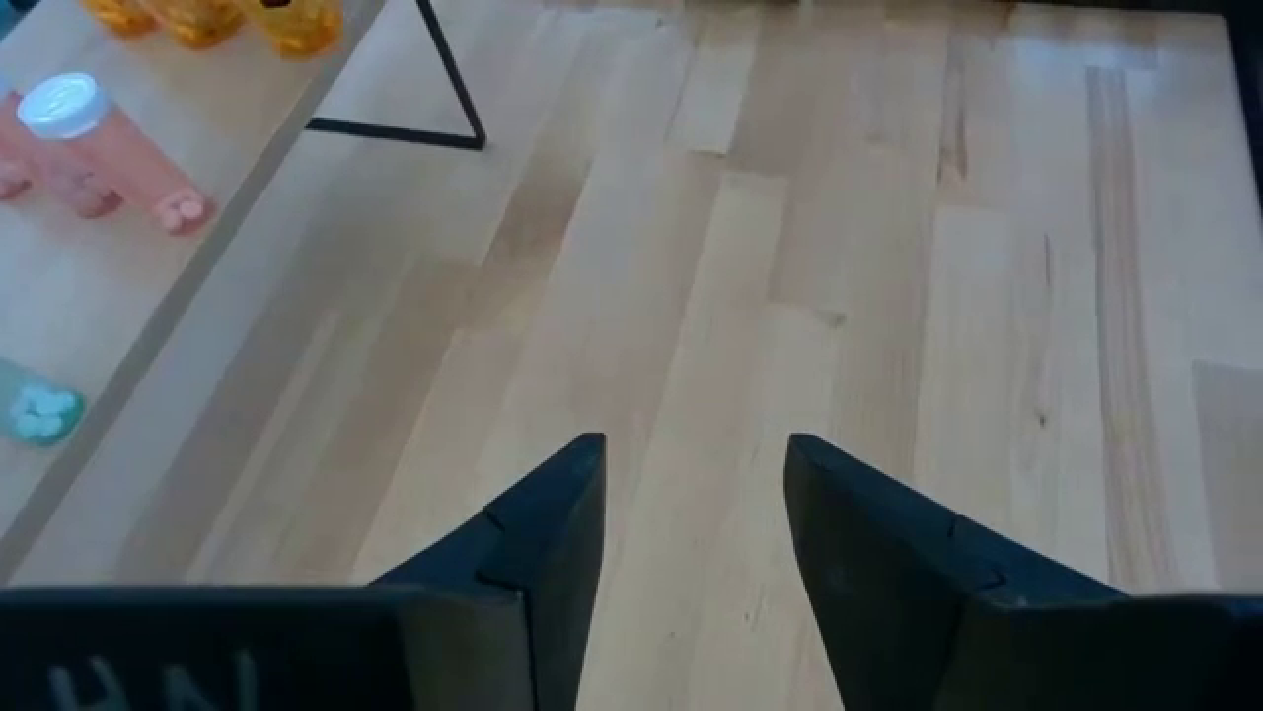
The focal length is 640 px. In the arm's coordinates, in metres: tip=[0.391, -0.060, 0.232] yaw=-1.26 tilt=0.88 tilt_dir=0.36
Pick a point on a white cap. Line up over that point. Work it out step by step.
White cap: at (64, 107)
Where the gripper would land: (689, 644)
Error right in the picture ~ -0.209 m
Error up in the picture ~ 0.147 m
Picture right, in the arm's axes = (cos(yaw), sin(yaw)) = (cos(-1.26), sin(-1.26)) = (0.306, -0.952)
Picture up, in the arm's axes = (-sin(yaw), cos(yaw)) = (0.952, 0.306)
Move = error right * picture right + error up * picture up = -0.209 * (0.306, -0.952) + 0.147 * (0.952, 0.306) = (0.076, 0.244) m
New position = tip + move = (0.391, -0.060) + (0.076, 0.244) = (0.467, 0.184) m
Length of the move = sqrt(0.076**2 + 0.244**2) = 0.256 m
Already lined up (within 0.02 m)? 0.256 >= 0.02, so no
